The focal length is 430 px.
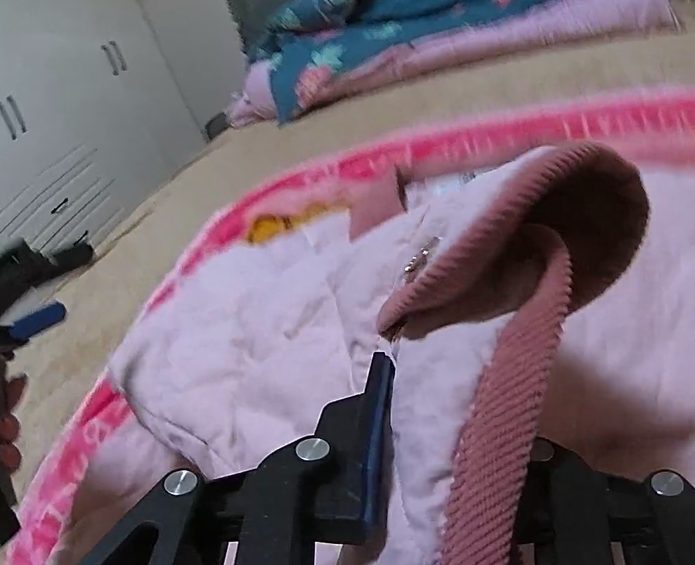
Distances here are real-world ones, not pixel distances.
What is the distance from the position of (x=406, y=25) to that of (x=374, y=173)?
80.6 cm

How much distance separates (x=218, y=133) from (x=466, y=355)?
234.1 cm

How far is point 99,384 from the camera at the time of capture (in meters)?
0.477

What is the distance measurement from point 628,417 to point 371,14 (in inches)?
56.13

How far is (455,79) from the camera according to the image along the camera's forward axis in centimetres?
92.1

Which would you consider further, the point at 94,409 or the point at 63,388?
the point at 63,388

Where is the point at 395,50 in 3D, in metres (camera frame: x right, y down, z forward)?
(0.113, -0.631, 1.055)

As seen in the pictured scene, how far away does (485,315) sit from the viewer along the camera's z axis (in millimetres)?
94

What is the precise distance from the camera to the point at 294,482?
73 millimetres

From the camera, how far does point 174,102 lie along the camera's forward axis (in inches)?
99.89

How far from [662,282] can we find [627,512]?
0.613 feet

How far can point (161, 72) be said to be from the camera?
2.423m

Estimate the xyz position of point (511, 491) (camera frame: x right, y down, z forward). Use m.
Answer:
(0.027, 0.037, 0.064)

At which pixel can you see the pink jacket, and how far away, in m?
[673, 333], 0.168 m

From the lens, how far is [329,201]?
1.907 feet

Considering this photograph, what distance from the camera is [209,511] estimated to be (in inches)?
2.85

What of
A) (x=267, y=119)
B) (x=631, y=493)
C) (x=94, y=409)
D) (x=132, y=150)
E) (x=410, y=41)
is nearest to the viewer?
(x=631, y=493)

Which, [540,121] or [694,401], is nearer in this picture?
[694,401]
